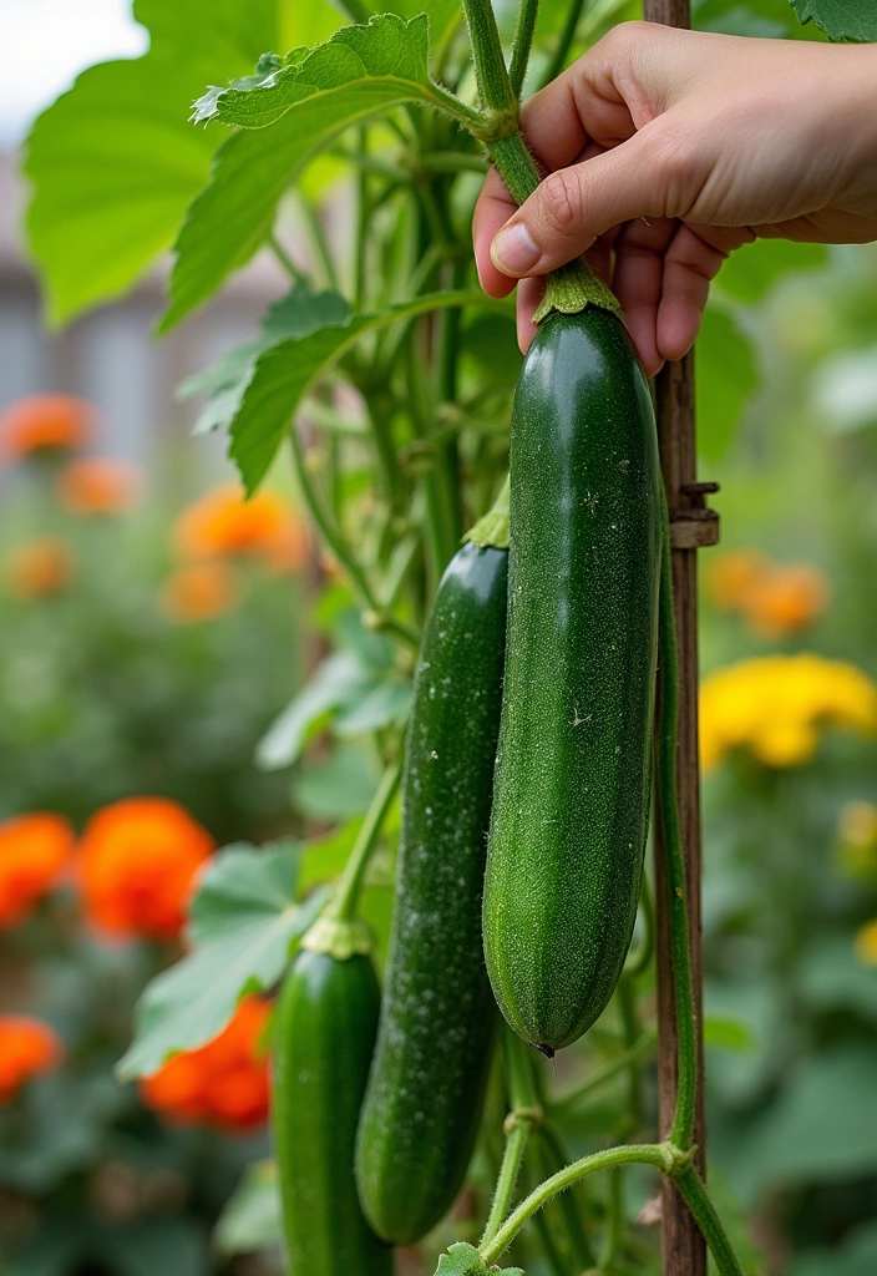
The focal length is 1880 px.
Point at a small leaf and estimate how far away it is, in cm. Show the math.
Location: (304, 374)
Edges: (229, 450), (480, 295)
Size in the image = sqrt((480 - 229)^2 + (450 - 295)^2) = 295 px
Real size ≈ 9.7 cm
Depth = focal length * real size / size in the image = 1880 * 9.7 / 295 = 61.8 cm
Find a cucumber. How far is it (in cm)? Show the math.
Location: (576, 680)
Edges: (549, 1053), (591, 308)
Size in the image = sqrt((591 - 549)^2 + (1053 - 308)^2) = 746 px
Real size ≈ 20.8 cm
Depth = focal length * real size / size in the image = 1880 * 20.8 / 746 = 52.4 cm
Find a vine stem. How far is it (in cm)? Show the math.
Location: (675, 851)
Edges: (665, 494), (687, 1148)
Size in the image = sqrt((687 - 665)^2 + (1148 - 494)^2) = 654 px
Real size ≈ 19.7 cm
Depth = focal length * real size / size in the image = 1880 * 19.7 / 654 = 56.6 cm
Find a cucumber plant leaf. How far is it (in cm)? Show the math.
Location: (289, 140)
Edges: (160, 330), (420, 16)
Size in the image = sqrt((420 - 160)^2 + (330 - 16)^2) = 408 px
Real size ≈ 12.5 cm
Depth = focal length * real size / size in the image = 1880 * 12.5 / 408 = 57.6 cm
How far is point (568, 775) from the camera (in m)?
0.521
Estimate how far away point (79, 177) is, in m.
0.790
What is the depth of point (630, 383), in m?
0.537
